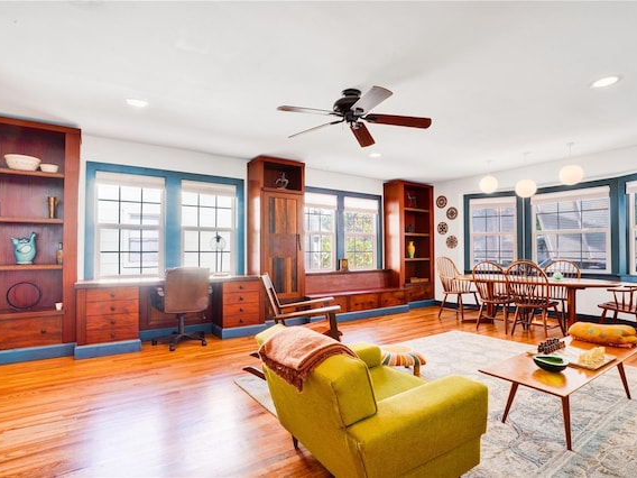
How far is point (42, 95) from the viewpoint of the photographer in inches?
131

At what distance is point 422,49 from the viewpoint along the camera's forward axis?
249 centimetres

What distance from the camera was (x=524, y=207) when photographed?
246 inches

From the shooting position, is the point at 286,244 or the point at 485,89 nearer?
the point at 485,89

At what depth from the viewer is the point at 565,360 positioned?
2385 millimetres

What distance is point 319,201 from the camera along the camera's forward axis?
21.2 feet

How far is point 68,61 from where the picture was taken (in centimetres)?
270

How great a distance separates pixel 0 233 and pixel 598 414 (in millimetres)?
5900

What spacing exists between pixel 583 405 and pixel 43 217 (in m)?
5.69

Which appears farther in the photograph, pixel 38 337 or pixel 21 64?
pixel 38 337

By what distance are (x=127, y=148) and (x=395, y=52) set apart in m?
3.78

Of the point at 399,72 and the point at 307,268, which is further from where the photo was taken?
the point at 307,268

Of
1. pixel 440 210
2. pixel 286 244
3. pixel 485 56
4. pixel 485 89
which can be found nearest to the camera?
pixel 485 56

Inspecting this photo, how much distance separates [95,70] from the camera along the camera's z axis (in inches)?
112

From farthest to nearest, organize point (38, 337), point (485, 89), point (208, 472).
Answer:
point (38, 337) > point (485, 89) > point (208, 472)

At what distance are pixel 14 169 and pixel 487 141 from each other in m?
5.61

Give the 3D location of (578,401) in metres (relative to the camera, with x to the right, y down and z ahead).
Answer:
(1.98, 1.24, 2.63)

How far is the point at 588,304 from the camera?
539cm

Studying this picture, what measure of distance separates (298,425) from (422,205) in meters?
6.58

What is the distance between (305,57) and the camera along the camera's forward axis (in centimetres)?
262

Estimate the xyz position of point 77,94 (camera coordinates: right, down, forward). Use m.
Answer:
(-2.18, -1.31, 3.28)

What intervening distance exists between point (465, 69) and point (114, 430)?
3637 mm

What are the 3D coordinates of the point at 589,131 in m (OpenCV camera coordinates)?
(3.32, -1.31, 4.22)
